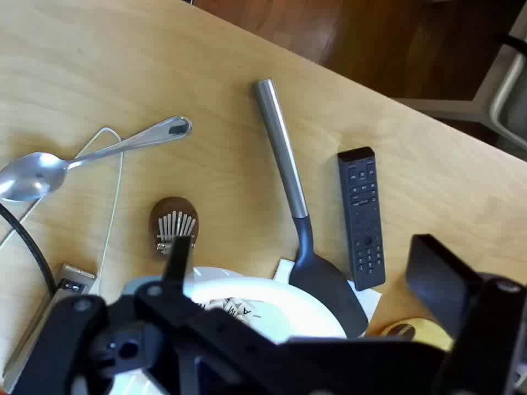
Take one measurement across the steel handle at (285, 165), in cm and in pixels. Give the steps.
Actual size ≈ 16.4 cm
Edge pixels: (262, 80), (300, 218)
Apparent size = √((300 - 262)² + (218 - 80)²) = 143 px
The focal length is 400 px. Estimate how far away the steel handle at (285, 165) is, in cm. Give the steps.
Distance = focal length · actual size / apparent size = 400 · 16.4 / 143 = 45.9 cm
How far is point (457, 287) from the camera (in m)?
0.127
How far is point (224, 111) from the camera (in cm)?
43.8
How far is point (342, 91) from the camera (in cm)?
47.2
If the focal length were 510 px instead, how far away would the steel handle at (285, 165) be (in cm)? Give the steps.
Distance = focal length · actual size / apparent size = 510 · 16.4 / 143 = 58.5 cm
